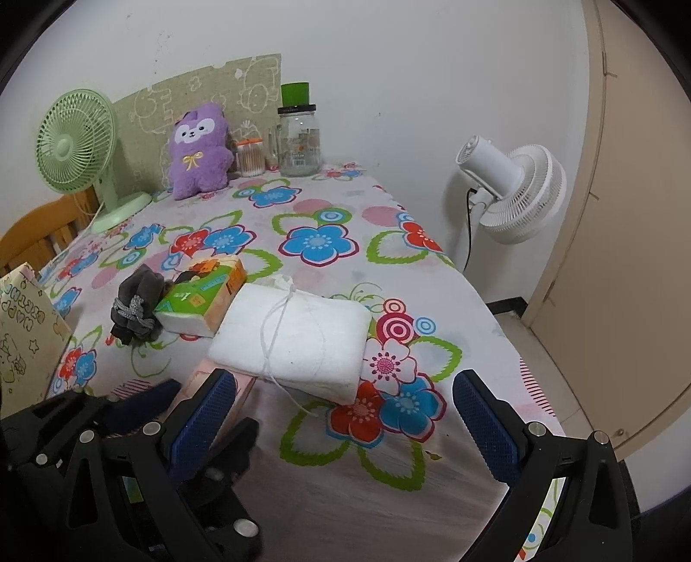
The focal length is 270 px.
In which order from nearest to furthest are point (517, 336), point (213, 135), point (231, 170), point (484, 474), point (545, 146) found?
point (484, 474) < point (213, 135) < point (231, 170) < point (545, 146) < point (517, 336)

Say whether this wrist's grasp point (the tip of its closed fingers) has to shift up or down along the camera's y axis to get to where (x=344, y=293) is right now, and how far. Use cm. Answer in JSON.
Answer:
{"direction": "up", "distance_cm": 3.9}

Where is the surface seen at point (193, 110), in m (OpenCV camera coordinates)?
(-0.335, -0.416, 0.416)

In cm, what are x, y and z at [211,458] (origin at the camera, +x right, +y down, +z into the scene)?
(-5.6, 6.8, 8.7)

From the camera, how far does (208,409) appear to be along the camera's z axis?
0.082m

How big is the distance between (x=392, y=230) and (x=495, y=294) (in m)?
0.959

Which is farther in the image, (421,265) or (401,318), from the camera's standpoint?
(421,265)

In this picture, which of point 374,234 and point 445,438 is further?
point 374,234

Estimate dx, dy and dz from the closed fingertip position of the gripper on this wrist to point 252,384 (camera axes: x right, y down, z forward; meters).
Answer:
(-0.056, 0.017, 0.018)

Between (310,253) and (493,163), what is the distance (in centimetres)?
49.4

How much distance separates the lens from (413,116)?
0.533 meters

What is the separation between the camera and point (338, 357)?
0.459 ft

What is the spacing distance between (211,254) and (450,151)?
65.3 cm

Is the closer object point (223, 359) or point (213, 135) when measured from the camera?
point (223, 359)

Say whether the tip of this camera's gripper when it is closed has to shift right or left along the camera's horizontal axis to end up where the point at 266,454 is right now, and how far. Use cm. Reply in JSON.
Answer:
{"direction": "left", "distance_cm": 4.1}

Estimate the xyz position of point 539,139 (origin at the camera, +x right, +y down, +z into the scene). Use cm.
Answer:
(64.9, -51.7, 58.3)

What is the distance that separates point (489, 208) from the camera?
56.0 cm

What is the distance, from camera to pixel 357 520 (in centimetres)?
9.1

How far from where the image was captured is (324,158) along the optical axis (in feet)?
1.879

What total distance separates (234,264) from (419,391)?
0.167 meters

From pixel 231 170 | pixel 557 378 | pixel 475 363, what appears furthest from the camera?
pixel 557 378

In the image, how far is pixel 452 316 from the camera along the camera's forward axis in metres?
0.189

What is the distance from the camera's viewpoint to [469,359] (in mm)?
159

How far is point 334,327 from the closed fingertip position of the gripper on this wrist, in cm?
3.2

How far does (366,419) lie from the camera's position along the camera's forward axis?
13.3 centimetres

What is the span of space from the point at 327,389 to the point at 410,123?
2.150ft

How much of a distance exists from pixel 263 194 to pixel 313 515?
0.419 metres
